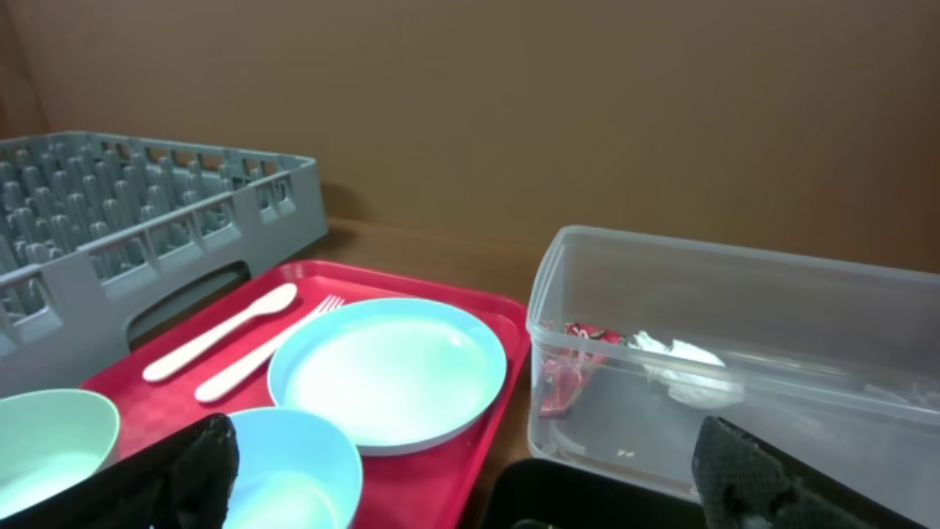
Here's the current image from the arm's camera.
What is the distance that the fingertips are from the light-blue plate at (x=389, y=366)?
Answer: The fingertips are 0.312 m from the light-blue plate at (x=389, y=366).
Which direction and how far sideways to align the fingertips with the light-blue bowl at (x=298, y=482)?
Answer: About 0.101 m left.
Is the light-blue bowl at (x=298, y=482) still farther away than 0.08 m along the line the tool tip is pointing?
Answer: yep
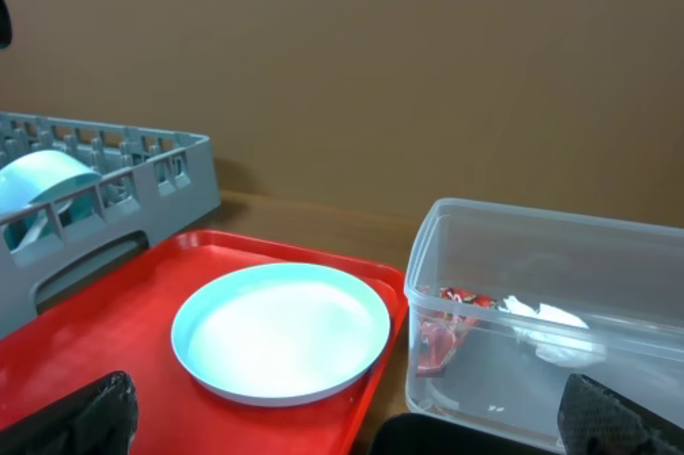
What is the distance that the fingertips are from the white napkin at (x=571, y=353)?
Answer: The fingertips are 0.211 m from the white napkin at (x=571, y=353).
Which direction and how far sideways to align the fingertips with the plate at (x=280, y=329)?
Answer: About 0.062 m left.
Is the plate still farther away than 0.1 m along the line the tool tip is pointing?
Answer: yep
